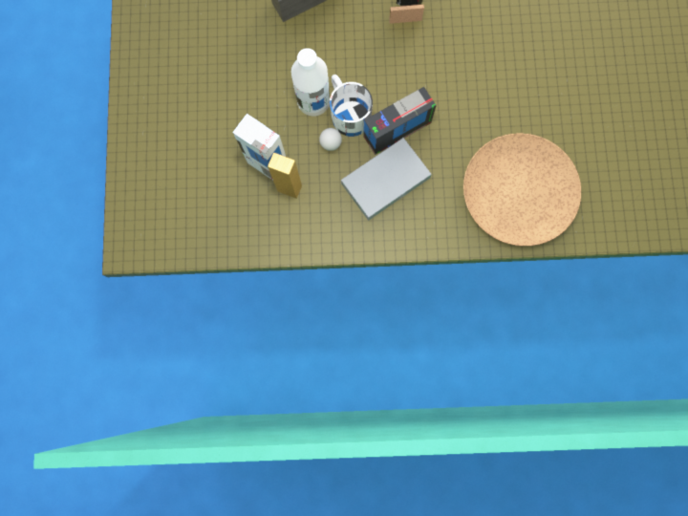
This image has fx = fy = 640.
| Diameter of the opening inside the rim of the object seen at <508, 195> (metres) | 0.202 |
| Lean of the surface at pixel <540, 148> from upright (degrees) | 64 |
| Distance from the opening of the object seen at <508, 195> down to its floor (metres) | 0.017 |
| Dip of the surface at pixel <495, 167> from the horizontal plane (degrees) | 0 |
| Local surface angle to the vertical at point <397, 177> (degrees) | 90 |
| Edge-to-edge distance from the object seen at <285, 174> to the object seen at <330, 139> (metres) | 0.076 |
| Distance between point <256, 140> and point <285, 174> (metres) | 0.069 |
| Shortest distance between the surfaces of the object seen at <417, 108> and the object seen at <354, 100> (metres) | 0.005 |
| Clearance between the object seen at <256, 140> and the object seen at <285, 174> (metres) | 0.006 |
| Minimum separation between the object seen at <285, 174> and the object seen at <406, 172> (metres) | 0.070 |
